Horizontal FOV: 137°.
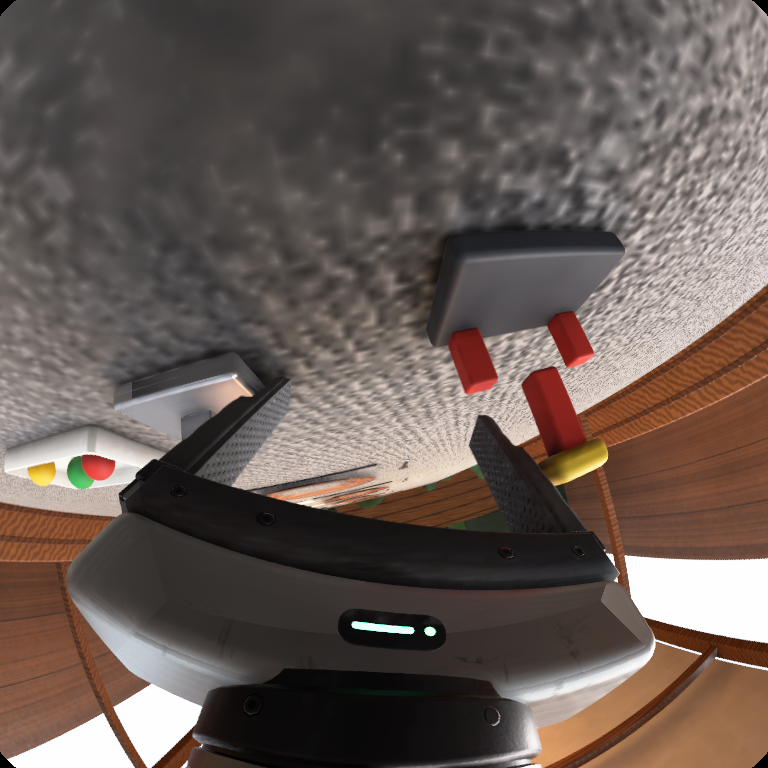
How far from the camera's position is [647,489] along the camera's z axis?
4.051 meters

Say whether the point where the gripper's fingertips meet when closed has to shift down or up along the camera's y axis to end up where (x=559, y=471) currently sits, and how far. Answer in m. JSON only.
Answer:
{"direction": "down", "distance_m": 0.021}

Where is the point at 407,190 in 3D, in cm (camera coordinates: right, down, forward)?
(0.8, -6.6, 9.6)

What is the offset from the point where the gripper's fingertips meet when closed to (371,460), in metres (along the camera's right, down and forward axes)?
(-0.025, 0.140, 0.448)

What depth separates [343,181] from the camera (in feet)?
0.286

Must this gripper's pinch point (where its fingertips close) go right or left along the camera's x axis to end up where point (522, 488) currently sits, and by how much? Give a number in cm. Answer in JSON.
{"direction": "right", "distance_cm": 6.2}

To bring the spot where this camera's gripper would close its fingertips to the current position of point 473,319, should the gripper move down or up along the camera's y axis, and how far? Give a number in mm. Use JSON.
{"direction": "up", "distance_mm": 52}

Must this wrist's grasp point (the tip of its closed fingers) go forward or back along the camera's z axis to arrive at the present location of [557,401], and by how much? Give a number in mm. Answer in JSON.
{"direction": "back", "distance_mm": 60}

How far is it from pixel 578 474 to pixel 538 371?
57 mm

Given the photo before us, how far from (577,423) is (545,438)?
1.9cm

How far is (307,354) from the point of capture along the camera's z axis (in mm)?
186

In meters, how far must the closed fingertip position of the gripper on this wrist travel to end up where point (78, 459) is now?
0.320

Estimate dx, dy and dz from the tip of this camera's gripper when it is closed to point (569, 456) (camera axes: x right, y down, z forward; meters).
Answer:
(0.088, 0.015, -0.076)

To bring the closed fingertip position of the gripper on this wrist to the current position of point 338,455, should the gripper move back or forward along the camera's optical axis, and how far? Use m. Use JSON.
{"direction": "forward", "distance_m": 0.305}

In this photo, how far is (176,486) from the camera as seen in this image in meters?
0.066

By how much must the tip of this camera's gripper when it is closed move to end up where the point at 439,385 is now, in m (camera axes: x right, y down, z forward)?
(0.054, -0.018, 0.095)

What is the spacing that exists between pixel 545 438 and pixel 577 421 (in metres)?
0.019

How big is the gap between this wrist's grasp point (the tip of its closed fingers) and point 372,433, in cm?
21.8

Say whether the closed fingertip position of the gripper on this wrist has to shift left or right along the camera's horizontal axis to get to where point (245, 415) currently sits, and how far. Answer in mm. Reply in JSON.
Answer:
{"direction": "left", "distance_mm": 63}

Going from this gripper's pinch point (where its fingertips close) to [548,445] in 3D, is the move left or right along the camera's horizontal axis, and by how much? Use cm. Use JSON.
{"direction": "right", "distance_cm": 8.6}
